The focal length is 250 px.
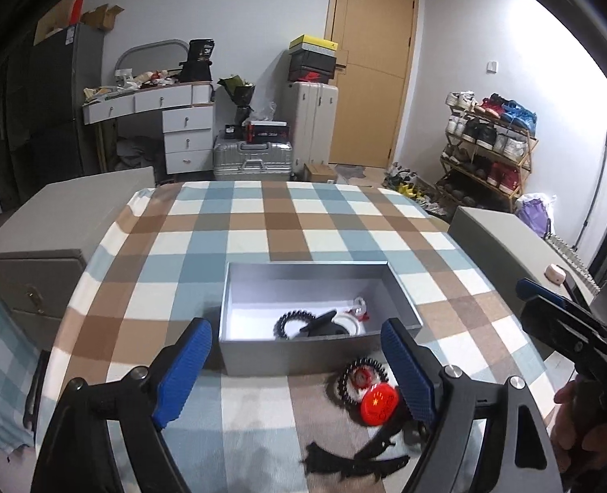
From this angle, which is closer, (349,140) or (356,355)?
(356,355)

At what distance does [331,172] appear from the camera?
5.074ft

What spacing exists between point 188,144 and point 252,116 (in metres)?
0.49

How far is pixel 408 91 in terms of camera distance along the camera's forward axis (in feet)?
6.46

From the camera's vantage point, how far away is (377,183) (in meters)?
2.02

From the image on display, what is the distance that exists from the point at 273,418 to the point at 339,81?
2319 mm

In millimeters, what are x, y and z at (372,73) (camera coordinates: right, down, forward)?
(641, -1583, 1826)

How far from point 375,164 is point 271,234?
2.32 m

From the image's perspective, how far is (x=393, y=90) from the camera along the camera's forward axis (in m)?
1.96

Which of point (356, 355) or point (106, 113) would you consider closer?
point (356, 355)

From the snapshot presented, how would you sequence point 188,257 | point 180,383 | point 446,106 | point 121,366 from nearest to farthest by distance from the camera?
1. point 180,383
2. point 121,366
3. point 188,257
4. point 446,106

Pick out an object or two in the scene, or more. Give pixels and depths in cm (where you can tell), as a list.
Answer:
- red round badge (379, 401): 18.4 cm
- white round disc (345, 324)
- black beaded bracelet (361, 378)

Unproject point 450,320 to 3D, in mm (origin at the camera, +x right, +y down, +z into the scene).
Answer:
(207, 100, 295)

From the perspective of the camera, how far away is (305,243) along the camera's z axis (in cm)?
40.2

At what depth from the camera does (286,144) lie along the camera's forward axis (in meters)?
1.41

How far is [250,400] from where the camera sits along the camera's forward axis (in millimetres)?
189

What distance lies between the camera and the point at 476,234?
48.5 centimetres

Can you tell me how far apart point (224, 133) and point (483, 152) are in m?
1.75
